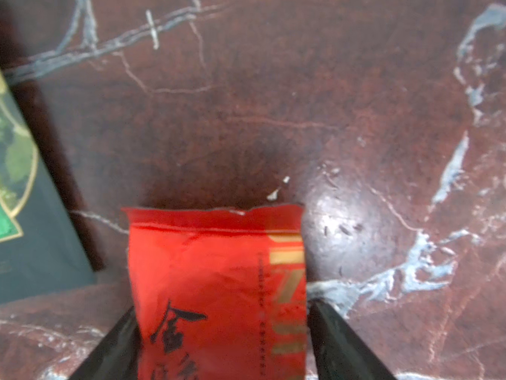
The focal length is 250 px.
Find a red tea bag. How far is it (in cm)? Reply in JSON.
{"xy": [212, 314], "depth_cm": 7.0}
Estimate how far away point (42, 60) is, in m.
0.075
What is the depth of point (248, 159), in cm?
8.2
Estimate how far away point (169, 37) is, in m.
0.073
